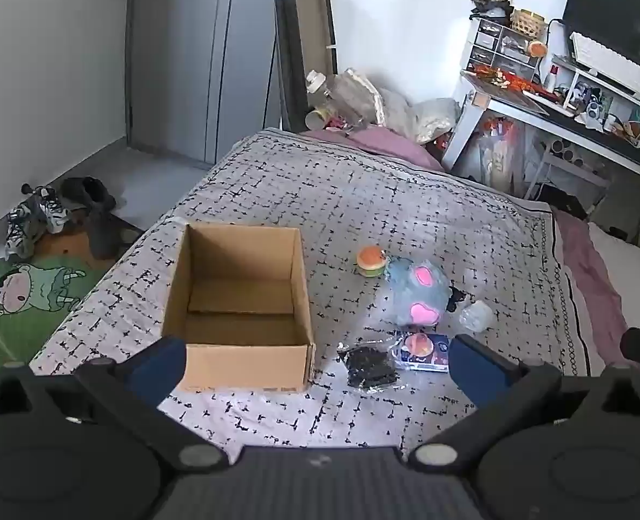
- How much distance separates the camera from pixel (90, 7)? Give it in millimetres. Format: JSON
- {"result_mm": 1162}
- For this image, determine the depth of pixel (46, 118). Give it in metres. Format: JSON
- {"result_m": 1.216}
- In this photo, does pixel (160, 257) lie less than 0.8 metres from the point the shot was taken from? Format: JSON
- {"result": true}
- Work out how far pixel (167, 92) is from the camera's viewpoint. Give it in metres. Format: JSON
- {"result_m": 1.593}
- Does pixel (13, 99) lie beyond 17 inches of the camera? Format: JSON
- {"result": true}
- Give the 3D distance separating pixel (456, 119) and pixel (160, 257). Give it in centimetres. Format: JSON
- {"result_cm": 92.1}
